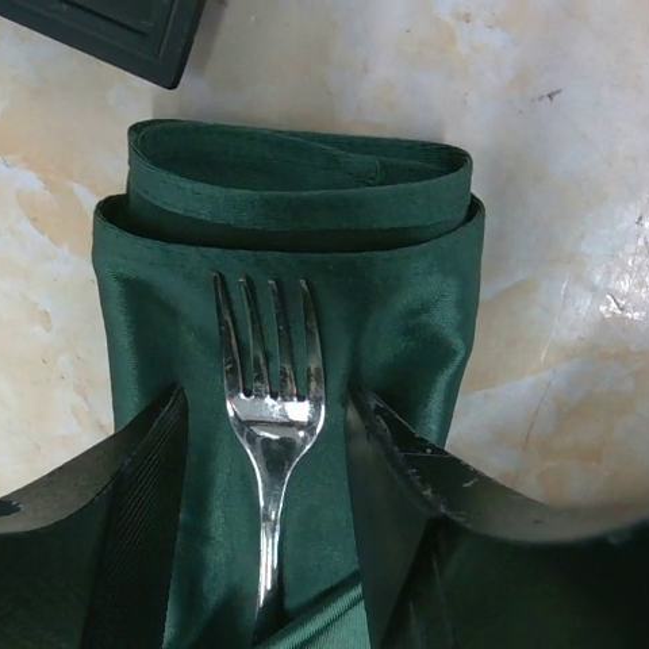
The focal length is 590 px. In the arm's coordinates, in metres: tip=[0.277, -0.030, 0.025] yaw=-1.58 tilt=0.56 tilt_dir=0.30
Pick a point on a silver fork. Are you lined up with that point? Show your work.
Silver fork: at (275, 418)
Going straight down, the gripper lands at: (266, 400)
Offset right in the picture ≈ 0.003 m
Offset up in the picture ≈ -0.001 m
Picture right, in the arm's axes = (cos(yaw), sin(yaw)) = (cos(-1.58), sin(-1.58)) = (-0.009, -1.000)
Picture up, in the arm's axes = (-sin(yaw), cos(yaw)) = (1.000, -0.009)
Move = offset right × picture right + offset up × picture up = 0.003 × (-0.009, -1.000) + (-0.001) × (1.000, -0.009) = (-0.001, -0.003) m
Goal = tip + move = (0.277, -0.030) + (-0.001, -0.003) = (0.276, -0.033) m
Length of the move = √((-0.001)² + (-0.003)²) = 0.003 m
Lined up (within 0.02 m)? 0.003 < 0.02, so yes
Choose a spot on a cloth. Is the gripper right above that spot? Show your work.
Cloth: at (346, 212)
Going straight down, the gripper lands at: (266, 400)
Offset right in the picture ≈ 0.019 m
Offset up in the picture ≈ 0.050 m
Picture right, in the arm's axes = (cos(yaw), sin(yaw)) = (cos(-1.58), sin(-1.58)) = (-0.009, -1.000)
Picture up, in the arm's axes = (-sin(yaw), cos(yaw)) = (1.000, -0.009)
Move = offset right × picture right + offset up × picture up = 0.019 × (-0.009, -1.000) + 0.050 × (1.000, -0.009) = (0.050, -0.019) m
Goal = tip + move = (0.277, -0.030) + (0.050, -0.019) = (0.327, -0.049) m
Length of the move = √(0.050² + (-0.019)²) = 0.053 m
Lined up (within 0.02 m)? 0.053 ≥ 0.02, so no
